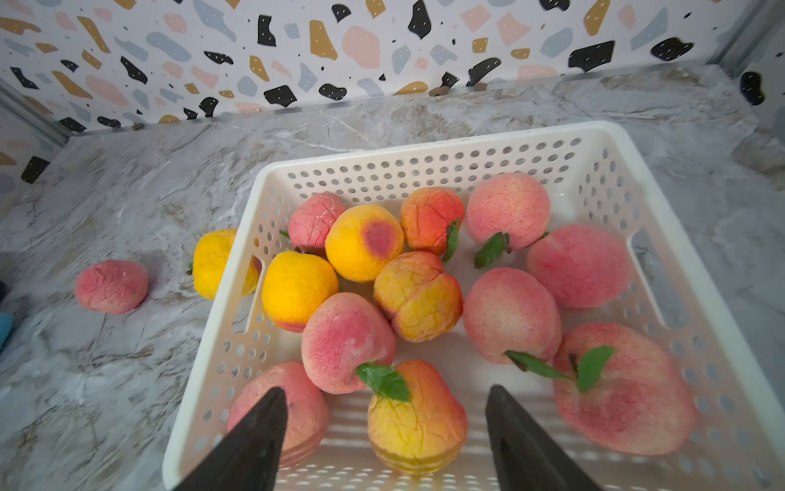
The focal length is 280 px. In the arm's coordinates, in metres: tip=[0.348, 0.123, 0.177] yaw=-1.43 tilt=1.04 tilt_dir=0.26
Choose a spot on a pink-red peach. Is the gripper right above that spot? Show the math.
Pink-red peach: pixel (636, 415)
Where the gripper would land: (419, 415)
Error right in the image ~ 0.124 m
Error up in the image ~ 0.001 m
Image right, in the arm's axes = (cos(yaw), sin(yaw)) = (cos(-1.43), sin(-1.43)) = (0.140, -0.990)
Image up, in the arm's axes = (-sin(yaw), cos(yaw)) = (0.990, 0.140)
Move = error right * image right + error up * image up = 0.124 * (0.140, -0.990) + 0.001 * (0.990, 0.140) = (0.018, -0.123) m
New position = tip + move = (0.348, 0.123) + (0.018, -0.123) = (0.366, 0.000) m
Length of the move = sqrt(0.018**2 + (-0.123)**2) = 0.124 m
Lined up (within 0.02 m)? 0.124 >= 0.02, so no
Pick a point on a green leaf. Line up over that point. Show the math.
Green leaf: pixel (380, 377)
Where the gripper would land: (419, 415)
Error right in the image ~ -0.026 m
Error up in the image ~ 0.022 m
Image right, in the arm's axes = (cos(yaw), sin(yaw)) = (cos(-1.43), sin(-1.43)) = (0.140, -0.990)
Image up, in the arm's axes = (-sin(yaw), cos(yaw)) = (0.990, 0.140)
Move = error right * image right + error up * image up = -0.026 * (0.140, -0.990) + 0.022 * (0.990, 0.140) = (0.018, 0.029) m
New position = tip + move = (0.348, 0.123) + (0.018, 0.029) = (0.366, 0.152) m
Length of the move = sqrt(0.018**2 + 0.029**2) = 0.034 m
Lined up before the move (within 0.02 m)? 0.034 >= 0.02, so no
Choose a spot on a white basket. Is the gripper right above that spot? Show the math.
White basket: pixel (584, 159)
Where the gripper would land: (419, 415)
Error right in the image ~ 0.165 m
Error up in the image ~ 0.196 m
Image right, in the arm's axes = (cos(yaw), sin(yaw)) = (cos(-1.43), sin(-1.43)) = (0.140, -0.990)
Image up, in the arm's axes = (-sin(yaw), cos(yaw)) = (0.990, 0.140)
Move = error right * image right + error up * image up = 0.165 * (0.140, -0.990) + 0.196 * (0.990, 0.140) = (0.217, -0.136) m
New position = tip + move = (0.348, 0.123) + (0.217, -0.136) = (0.565, -0.013) m
Length of the move = sqrt(0.217**2 + (-0.136)**2) = 0.256 m
Lined up (within 0.02 m)? 0.256 >= 0.02, so no
